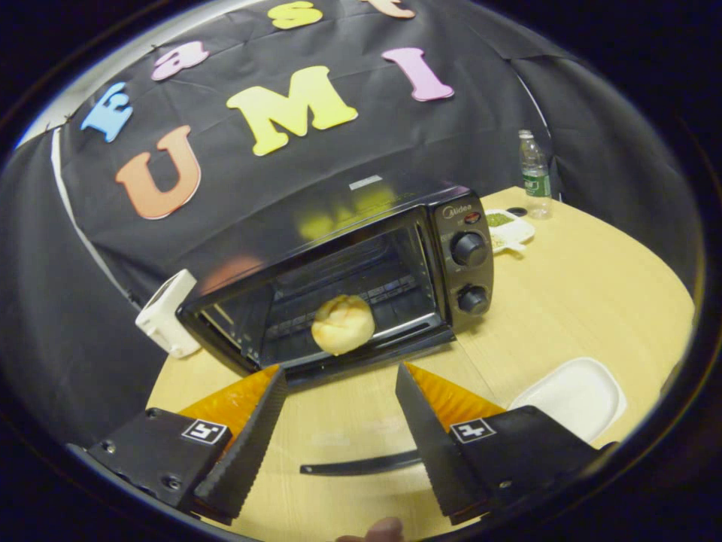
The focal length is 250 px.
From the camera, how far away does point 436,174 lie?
69.6 centimetres

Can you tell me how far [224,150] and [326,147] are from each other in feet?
1.044

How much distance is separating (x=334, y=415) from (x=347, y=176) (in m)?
0.674

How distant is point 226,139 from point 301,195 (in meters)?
0.332

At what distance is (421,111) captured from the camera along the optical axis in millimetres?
604

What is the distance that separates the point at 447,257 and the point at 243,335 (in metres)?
0.248

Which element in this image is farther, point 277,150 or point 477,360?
point 277,150

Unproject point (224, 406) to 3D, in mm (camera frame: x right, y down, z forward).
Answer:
(-62, 72, 81)

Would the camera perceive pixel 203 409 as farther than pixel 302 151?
No

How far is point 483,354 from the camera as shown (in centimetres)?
24.8

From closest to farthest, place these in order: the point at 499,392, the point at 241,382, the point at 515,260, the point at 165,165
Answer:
the point at 241,382, the point at 499,392, the point at 515,260, the point at 165,165

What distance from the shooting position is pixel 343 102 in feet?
1.881

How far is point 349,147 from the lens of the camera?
0.637 metres

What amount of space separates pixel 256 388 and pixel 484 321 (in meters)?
0.289

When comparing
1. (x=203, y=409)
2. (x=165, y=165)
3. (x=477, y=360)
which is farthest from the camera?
(x=165, y=165)

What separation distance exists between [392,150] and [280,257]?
642 millimetres

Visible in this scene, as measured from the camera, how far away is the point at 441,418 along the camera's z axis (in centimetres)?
8.0

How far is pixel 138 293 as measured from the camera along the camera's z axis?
552mm

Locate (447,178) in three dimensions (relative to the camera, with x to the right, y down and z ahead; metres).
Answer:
(0.290, -0.346, 0.704)

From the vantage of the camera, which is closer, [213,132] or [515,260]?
[515,260]

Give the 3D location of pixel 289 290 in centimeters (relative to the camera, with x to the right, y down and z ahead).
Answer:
(-12.7, 4.0, 41.2)

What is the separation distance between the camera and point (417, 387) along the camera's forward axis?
110 millimetres

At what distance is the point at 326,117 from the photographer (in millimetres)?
590
